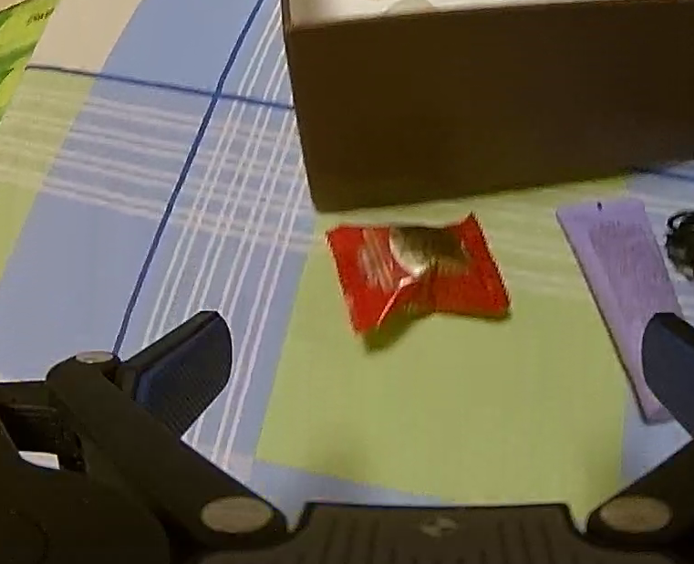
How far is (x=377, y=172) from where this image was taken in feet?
0.922

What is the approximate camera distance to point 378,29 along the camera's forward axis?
0.202m

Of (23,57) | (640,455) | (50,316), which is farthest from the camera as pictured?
(23,57)

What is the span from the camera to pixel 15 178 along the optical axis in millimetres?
324

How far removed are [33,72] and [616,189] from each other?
1.061 ft

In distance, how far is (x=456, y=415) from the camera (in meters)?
0.273

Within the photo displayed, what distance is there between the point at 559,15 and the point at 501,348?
141mm

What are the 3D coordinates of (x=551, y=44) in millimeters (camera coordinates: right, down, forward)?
(70, -81, 215)

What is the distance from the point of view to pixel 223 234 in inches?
12.14

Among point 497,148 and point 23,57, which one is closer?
point 497,148

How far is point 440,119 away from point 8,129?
0.241 m

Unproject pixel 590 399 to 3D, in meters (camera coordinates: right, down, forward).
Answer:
(0.100, 0.052, 0.271)

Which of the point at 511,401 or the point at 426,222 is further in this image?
the point at 426,222

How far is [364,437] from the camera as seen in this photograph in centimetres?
27.1

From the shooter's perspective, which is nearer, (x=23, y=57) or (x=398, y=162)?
(x=398, y=162)

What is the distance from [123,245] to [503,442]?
0.189 metres

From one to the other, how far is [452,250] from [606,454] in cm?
10.7

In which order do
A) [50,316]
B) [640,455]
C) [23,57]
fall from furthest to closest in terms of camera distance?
1. [23,57]
2. [50,316]
3. [640,455]

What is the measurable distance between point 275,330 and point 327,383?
3.2 cm

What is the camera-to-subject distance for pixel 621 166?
301 millimetres

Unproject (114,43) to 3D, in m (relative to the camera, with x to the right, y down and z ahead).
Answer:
(-0.136, -0.129, 0.355)

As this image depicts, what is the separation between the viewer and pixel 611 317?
0.889 ft

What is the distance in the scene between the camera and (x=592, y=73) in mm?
232
